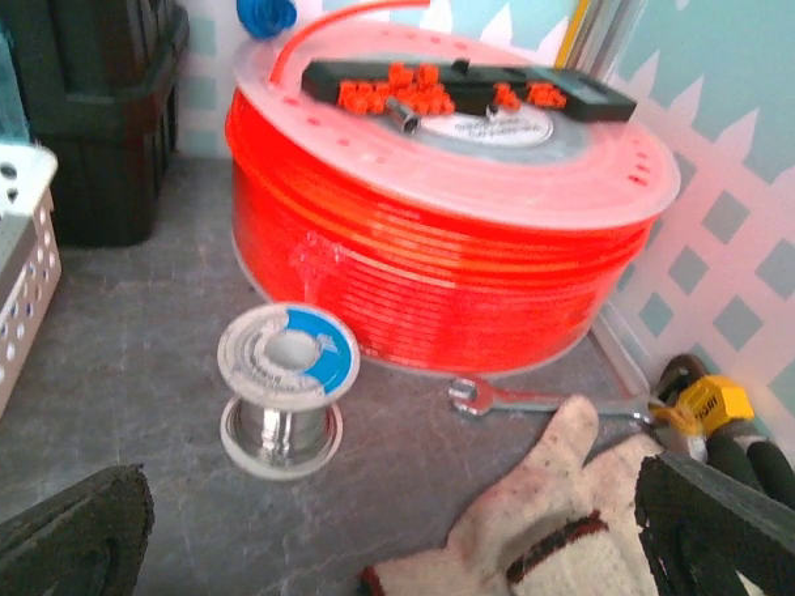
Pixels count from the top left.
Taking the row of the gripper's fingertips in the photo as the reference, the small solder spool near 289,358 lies above it.
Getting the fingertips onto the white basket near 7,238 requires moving 163 mm to the left, 3 mm up and 135 mm forward.
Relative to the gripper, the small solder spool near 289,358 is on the left.
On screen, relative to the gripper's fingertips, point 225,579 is lower.
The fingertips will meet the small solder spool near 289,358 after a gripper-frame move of 41 mm to the left, 49 mm down and 123 mm forward.
